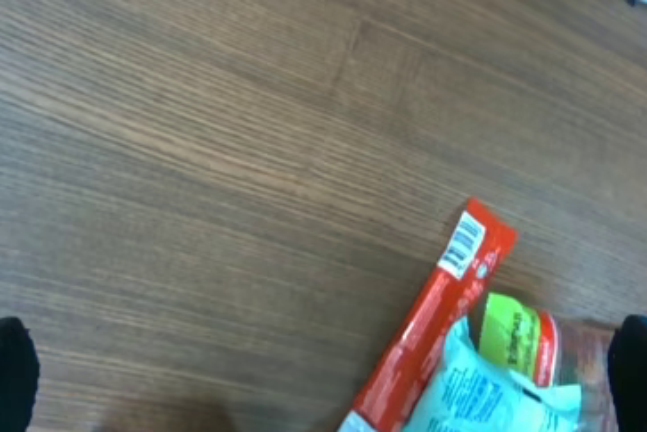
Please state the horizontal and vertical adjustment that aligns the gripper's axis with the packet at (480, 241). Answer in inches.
3.3 in to the right, 4.3 in down.

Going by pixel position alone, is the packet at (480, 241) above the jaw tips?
Yes.

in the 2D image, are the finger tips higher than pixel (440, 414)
Yes.

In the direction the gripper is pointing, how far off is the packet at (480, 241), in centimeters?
18.2 cm.

